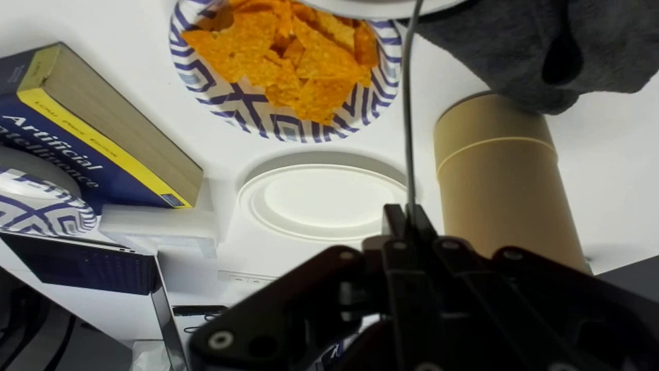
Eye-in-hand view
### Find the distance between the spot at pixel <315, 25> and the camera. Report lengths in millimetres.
It's roughly 239 millimetres from the lens.

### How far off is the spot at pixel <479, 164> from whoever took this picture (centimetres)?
28.1 centimetres, roughly.

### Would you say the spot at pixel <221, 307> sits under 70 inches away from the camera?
yep

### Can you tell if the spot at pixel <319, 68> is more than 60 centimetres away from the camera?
nope

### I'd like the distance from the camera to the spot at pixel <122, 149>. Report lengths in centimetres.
Roughly 32.4 centimetres from the viewpoint.

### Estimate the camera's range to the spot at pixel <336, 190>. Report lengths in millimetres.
It's about 453 millimetres away.

